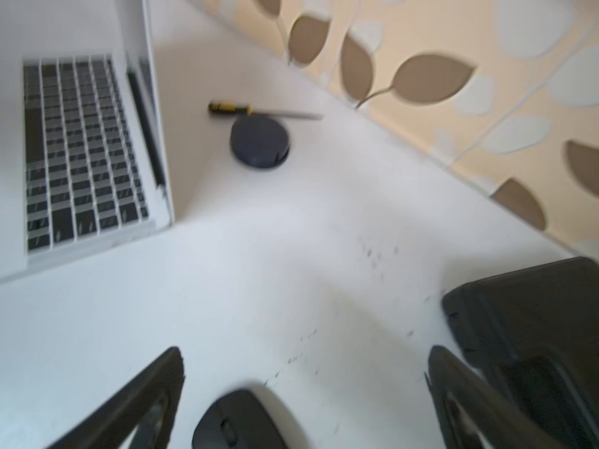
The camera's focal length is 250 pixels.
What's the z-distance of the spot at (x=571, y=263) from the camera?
roughly 0.276 m

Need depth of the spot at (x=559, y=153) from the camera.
roughly 0.340 m

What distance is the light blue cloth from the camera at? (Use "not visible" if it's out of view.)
not visible

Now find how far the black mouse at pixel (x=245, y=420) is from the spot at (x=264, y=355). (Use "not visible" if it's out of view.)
roughly 0.048 m

